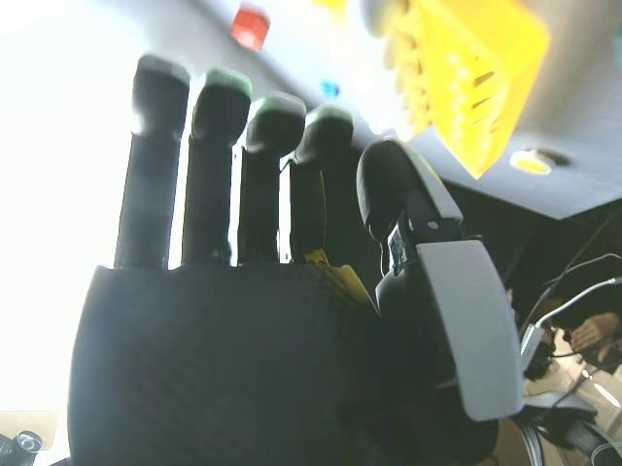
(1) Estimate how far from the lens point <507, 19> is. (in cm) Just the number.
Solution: 19.0
